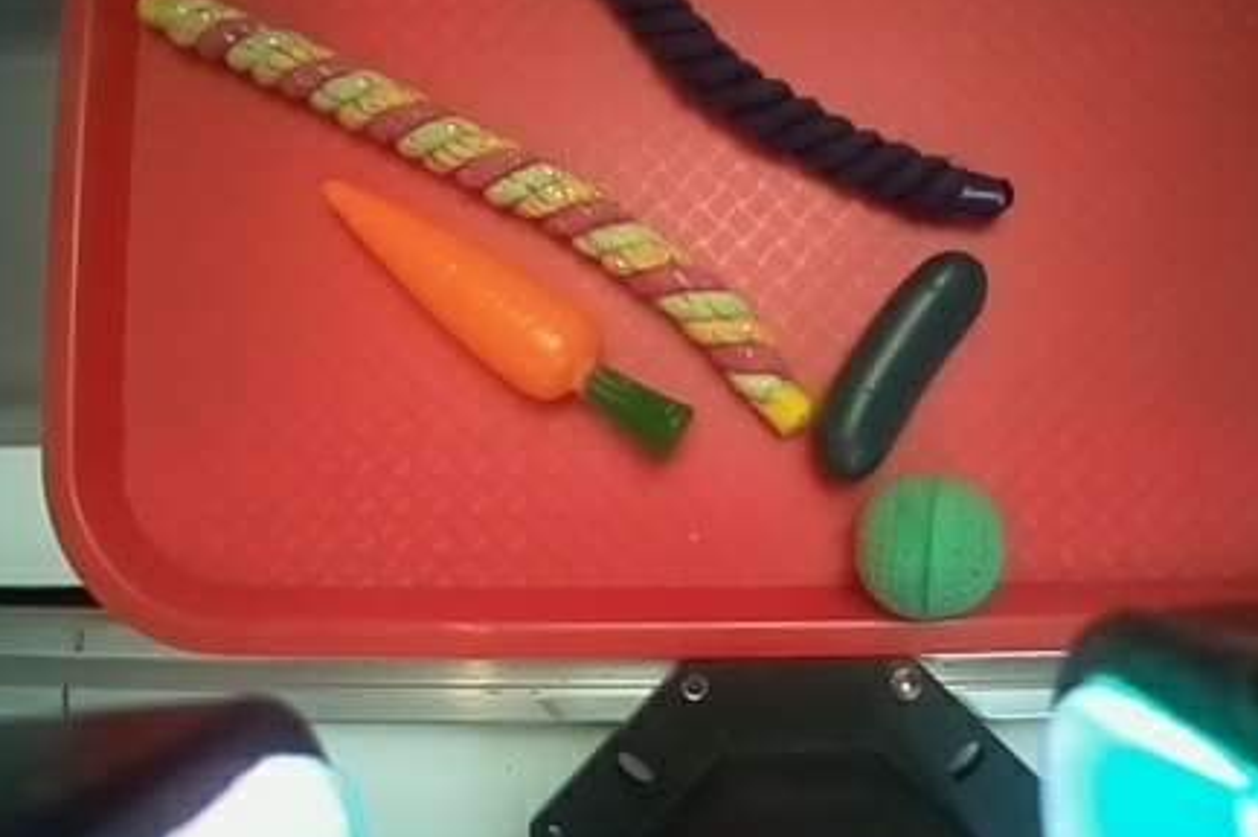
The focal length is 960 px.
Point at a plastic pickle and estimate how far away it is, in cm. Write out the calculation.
Location: (899, 364)
Endpoints: (826, 468), (966, 254)
Apparent size = sqrt((966 - 826)**2 + (468 - 254)**2) = 256 px
Physical size ~ 7.1 cm
Depth = focal length * physical size / apparent size = 960 * 7.1 / 256 = 26.6 cm
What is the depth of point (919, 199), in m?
0.274
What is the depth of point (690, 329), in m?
0.270
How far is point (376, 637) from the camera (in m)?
0.258
